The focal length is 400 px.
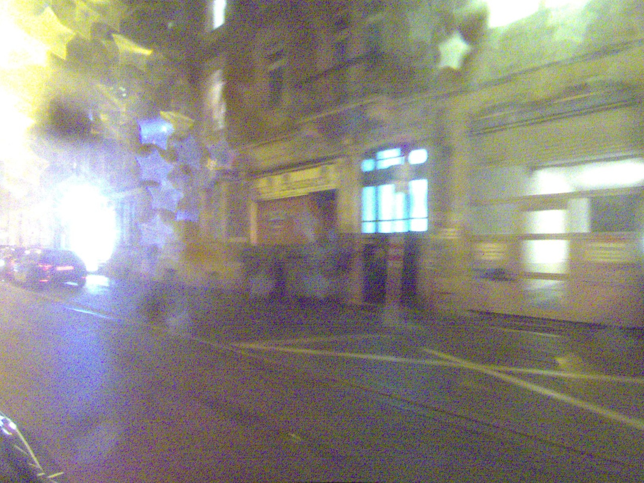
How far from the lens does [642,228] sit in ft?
19.4

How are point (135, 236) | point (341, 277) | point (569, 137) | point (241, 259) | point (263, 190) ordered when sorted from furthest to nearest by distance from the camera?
1. point (135, 236)
2. point (263, 190)
3. point (241, 259)
4. point (341, 277)
5. point (569, 137)

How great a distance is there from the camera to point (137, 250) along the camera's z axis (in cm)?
1806

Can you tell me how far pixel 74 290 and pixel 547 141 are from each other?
15830 mm

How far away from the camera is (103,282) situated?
18054 mm

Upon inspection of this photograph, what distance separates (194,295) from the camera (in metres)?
12.7

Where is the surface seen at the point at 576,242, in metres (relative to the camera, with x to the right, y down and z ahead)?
(4.29, 0.01, 6.56)

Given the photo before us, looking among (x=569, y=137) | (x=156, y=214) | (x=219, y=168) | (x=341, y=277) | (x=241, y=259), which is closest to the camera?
(x=569, y=137)

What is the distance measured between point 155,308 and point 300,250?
12.8ft

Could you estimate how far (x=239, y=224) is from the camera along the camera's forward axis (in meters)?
13.0

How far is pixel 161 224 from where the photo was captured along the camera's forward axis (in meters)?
16.9

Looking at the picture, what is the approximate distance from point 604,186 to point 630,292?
5.47 ft

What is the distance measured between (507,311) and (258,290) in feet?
19.8

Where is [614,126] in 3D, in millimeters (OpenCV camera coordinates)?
(4697, -1803, 6224)

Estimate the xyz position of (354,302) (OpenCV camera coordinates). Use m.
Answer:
(0.78, 1.41, 9.47)

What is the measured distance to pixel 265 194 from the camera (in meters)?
12.0

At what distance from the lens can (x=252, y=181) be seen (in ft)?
41.0

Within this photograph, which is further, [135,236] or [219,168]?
[135,236]

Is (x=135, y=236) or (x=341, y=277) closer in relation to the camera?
(x=341, y=277)

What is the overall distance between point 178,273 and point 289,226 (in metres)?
6.26

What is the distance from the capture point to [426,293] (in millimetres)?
8178

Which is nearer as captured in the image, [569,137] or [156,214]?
[569,137]

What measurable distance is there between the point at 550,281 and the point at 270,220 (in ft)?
25.2
